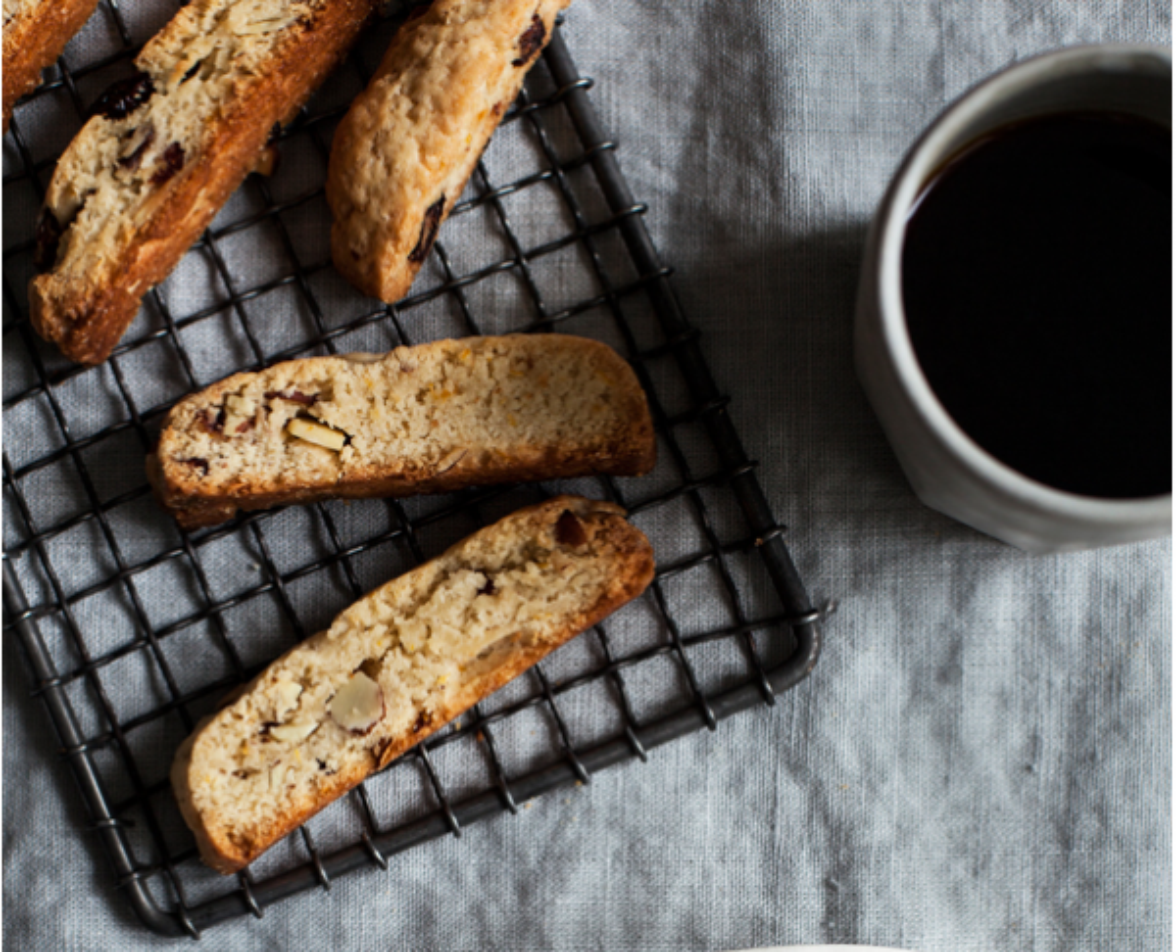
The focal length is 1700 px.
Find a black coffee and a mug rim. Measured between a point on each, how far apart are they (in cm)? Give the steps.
Black coffee: pixel (1051, 298), depth: about 31.1 cm
Mug rim: pixel (892, 283), depth: about 29.6 cm
Offset across the image: about 3.2 cm
Depth offset = 31.1 - 29.6 = 1.5 cm
Straight-line distance = sqrt(offset across the image^2 + depth offset^2) = sqrt(3.2^2 + 1.5^2) = 3.5 cm
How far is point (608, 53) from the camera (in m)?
0.380
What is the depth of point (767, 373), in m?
0.378
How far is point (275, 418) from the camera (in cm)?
36.1
